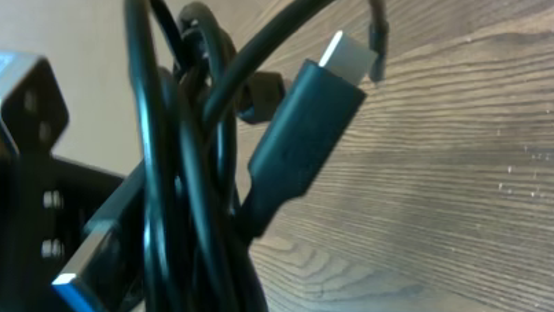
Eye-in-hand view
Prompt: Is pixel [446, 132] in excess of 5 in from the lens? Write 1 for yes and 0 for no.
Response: 1

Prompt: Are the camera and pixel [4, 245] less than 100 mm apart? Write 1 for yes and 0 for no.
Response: 0

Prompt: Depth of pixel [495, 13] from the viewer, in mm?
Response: That's 263 mm.

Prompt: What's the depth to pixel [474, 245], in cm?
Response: Depth: 25.7 cm.

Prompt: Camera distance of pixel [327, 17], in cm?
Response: Roughly 44.0 cm from the viewpoint.

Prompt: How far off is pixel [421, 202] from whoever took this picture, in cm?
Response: Around 30.2 cm.

